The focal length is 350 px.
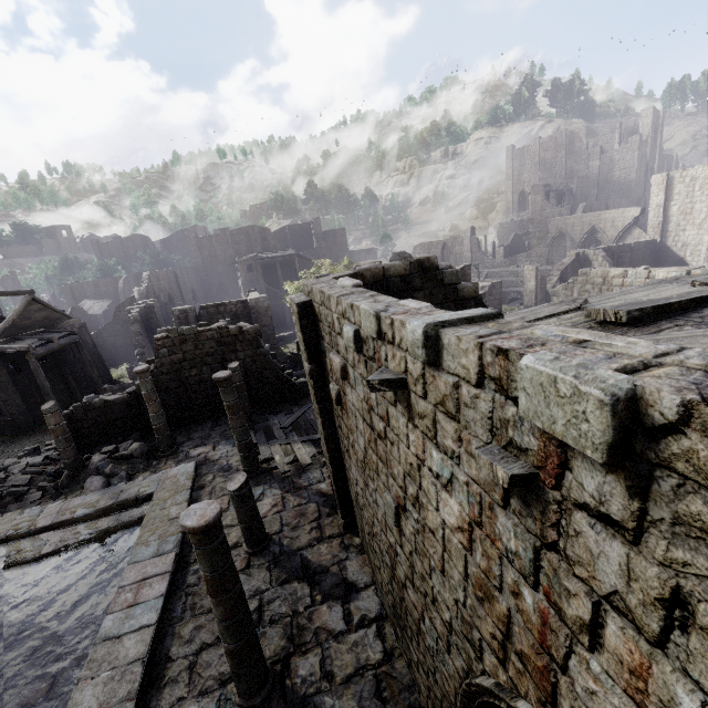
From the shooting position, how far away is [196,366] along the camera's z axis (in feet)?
56.8

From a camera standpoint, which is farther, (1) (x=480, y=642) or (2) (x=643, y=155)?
(2) (x=643, y=155)

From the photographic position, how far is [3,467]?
51.6 feet

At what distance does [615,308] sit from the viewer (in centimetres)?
445

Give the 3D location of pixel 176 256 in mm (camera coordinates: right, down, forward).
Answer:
(-33291, -18357, 66375)

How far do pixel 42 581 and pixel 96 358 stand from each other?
25270 mm

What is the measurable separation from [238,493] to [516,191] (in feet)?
247

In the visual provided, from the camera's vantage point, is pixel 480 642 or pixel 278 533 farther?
pixel 278 533

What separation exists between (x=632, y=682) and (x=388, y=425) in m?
3.22

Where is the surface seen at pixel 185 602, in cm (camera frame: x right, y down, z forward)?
(-402, 592, 844)

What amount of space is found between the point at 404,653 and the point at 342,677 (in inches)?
48.8

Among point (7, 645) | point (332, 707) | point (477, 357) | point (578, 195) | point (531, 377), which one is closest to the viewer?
point (531, 377)

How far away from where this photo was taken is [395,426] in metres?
4.48

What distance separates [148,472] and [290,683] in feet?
34.2

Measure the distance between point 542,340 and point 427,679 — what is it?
6030 millimetres

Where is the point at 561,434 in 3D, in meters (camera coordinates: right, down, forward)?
(0.99, 0.38, 1.70)

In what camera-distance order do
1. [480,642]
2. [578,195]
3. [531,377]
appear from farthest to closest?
[578,195] > [480,642] > [531,377]

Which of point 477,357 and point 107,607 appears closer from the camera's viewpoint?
point 477,357

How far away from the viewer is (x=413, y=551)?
483cm

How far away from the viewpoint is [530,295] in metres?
32.6

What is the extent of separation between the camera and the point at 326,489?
11.7m

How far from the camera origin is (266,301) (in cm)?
2370

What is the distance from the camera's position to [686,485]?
1.31m
